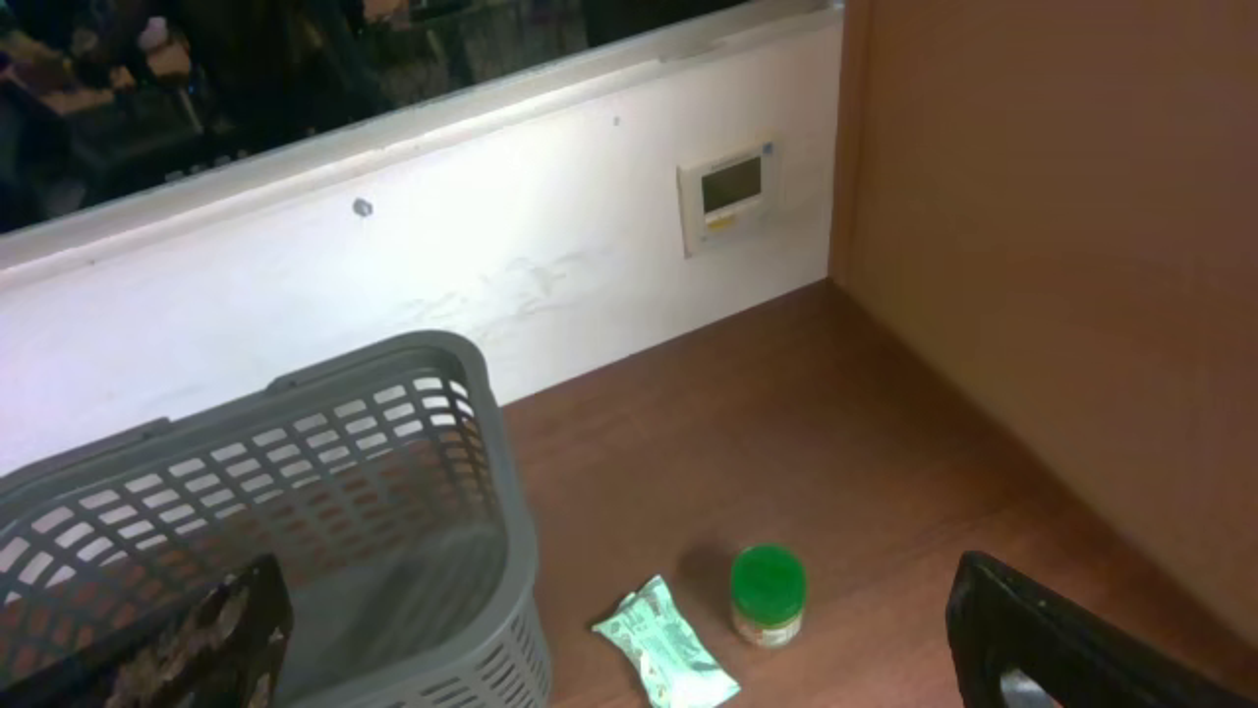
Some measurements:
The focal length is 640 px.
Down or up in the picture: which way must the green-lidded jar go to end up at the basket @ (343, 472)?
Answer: up
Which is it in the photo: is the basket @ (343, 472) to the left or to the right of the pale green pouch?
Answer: left
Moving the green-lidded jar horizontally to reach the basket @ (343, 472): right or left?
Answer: left
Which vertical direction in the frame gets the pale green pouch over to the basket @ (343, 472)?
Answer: up
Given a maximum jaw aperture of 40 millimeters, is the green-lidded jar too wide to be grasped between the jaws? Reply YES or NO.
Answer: YES
